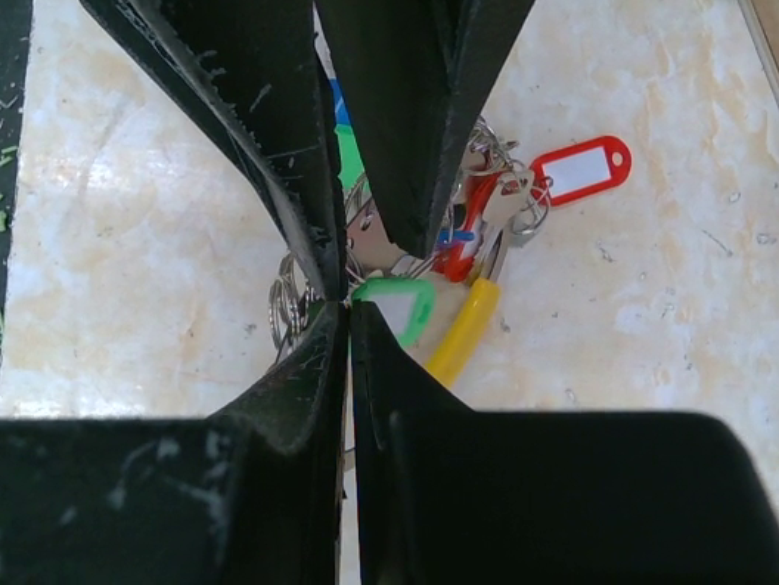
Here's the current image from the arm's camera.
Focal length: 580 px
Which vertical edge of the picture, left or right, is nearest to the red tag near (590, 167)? right
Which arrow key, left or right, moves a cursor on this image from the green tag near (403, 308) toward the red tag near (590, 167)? right
